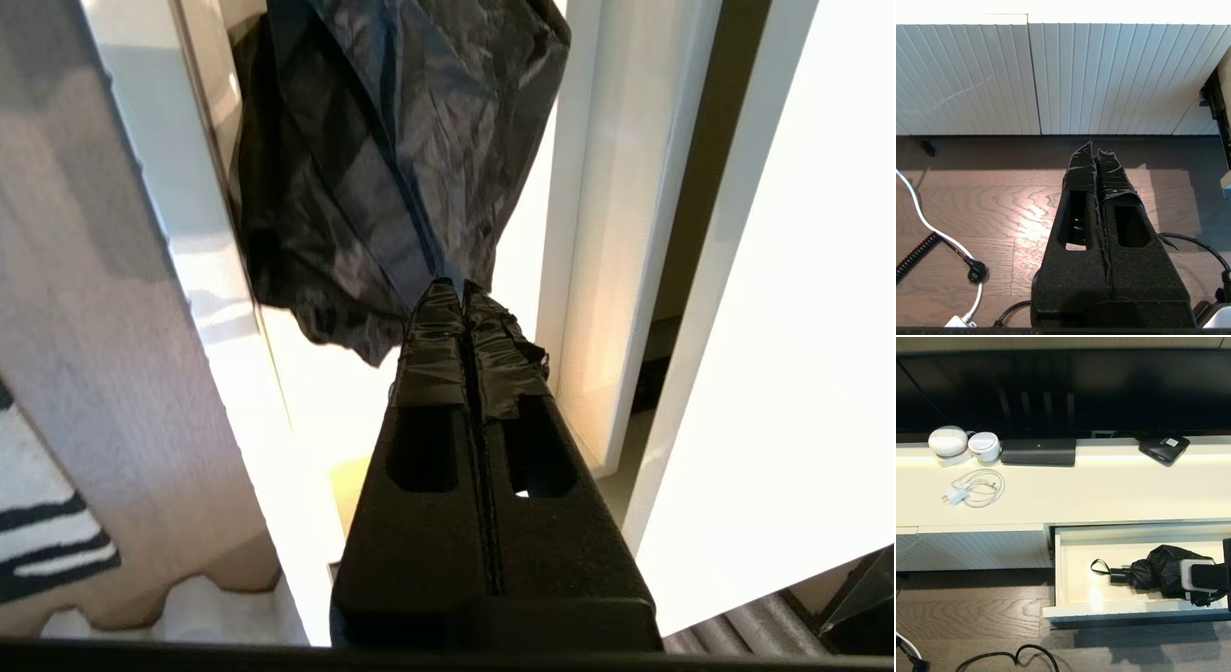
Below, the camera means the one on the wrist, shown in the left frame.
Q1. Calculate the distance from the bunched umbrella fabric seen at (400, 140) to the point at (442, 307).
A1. 7.1 cm.

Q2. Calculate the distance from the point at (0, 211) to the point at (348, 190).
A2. 46.8 cm.

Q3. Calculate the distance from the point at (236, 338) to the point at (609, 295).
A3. 22.8 cm.

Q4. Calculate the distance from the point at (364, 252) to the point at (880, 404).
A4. 32.4 cm.

